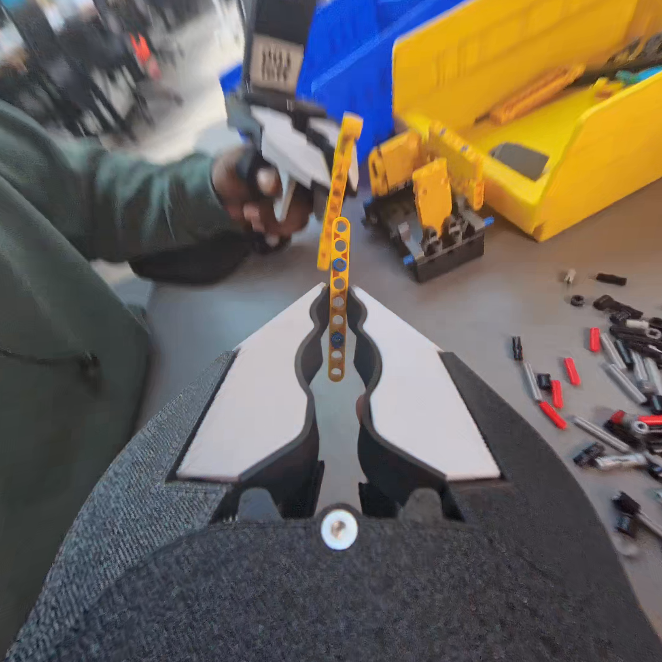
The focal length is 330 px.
> please estimate depth for the spot at column 278, row 60
(a) 0.146 metres (b) 0.250 metres (c) 0.733 metres (d) 0.428 metres
b
> Tell me how far into the scene the spot at column 292, row 487 sits, measured from the camera.
(a) 0.076 metres (b) 0.040 metres (c) 0.280 metres (d) 0.146 metres
a
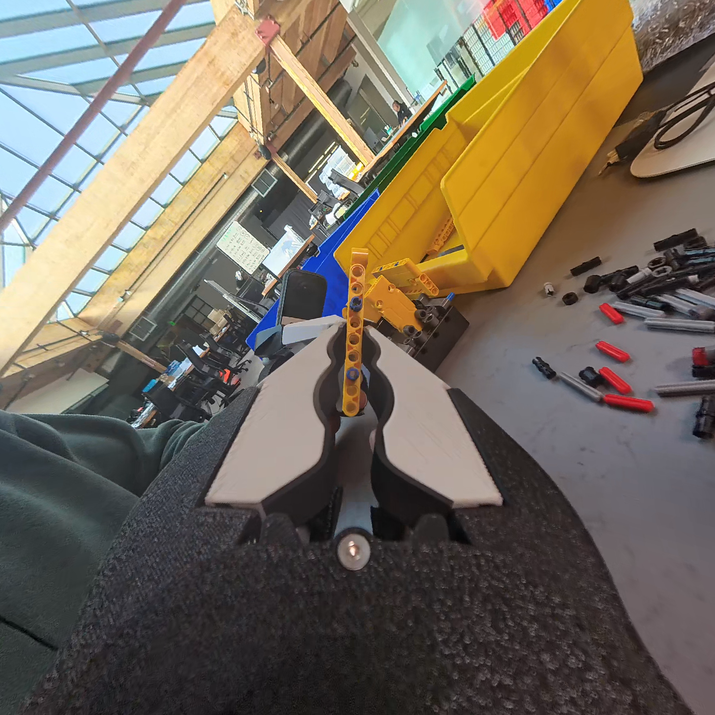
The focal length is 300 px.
> please estimate depth for the spot at column 46, row 514
(a) 0.236 metres (b) 0.156 metres
a
> Tell me how far into the scene the spot at column 391, row 147 sits, measured from the camera.
(a) 2.930 metres (b) 4.906 metres
a
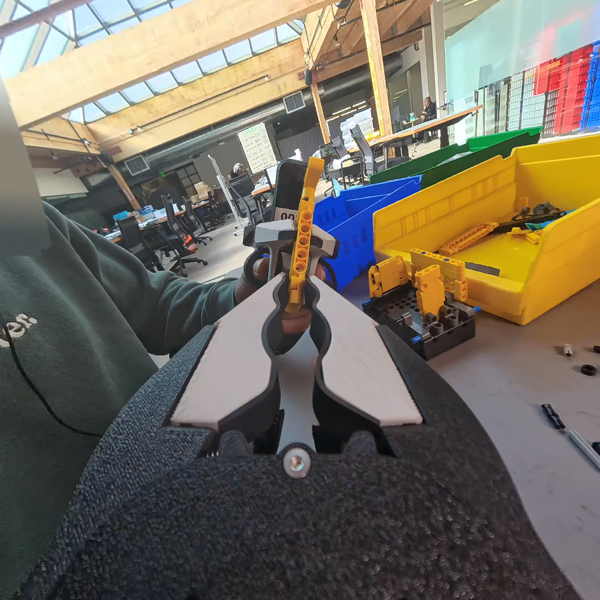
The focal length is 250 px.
> please estimate depth for the spot at column 520, row 107
(a) 6.049 metres (b) 3.869 metres (c) 9.457 metres
b
> Tell me how far into the scene the spot at column 35, row 388 sits, measured from the camera.
(a) 0.087 metres (b) 0.186 metres
b
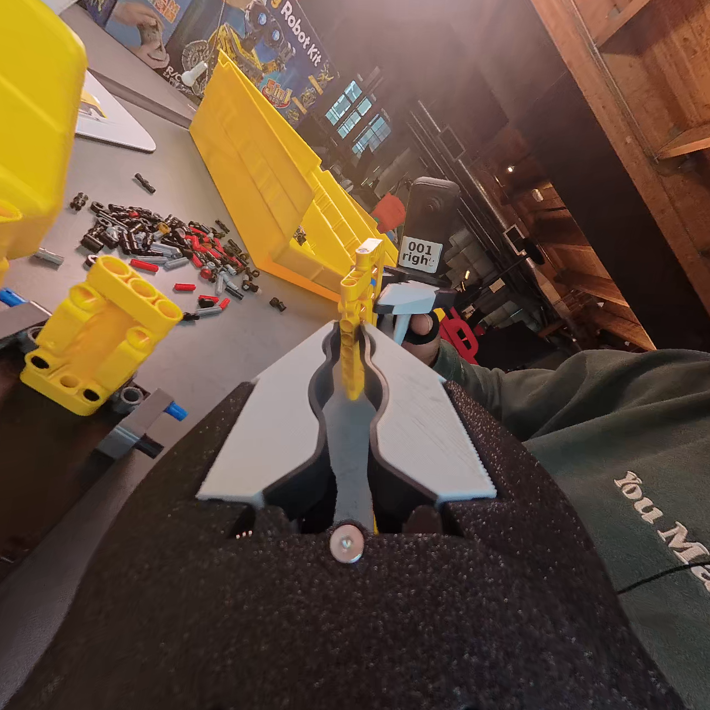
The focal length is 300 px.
> please estimate depth for the spot at column 230, row 149
(a) 0.697 metres (b) 0.352 metres
b
> Tell me how far into the scene the spot at column 421, row 516 sits, measured from the camera.
(a) 0.022 metres (b) 0.036 metres (c) 0.060 metres
c
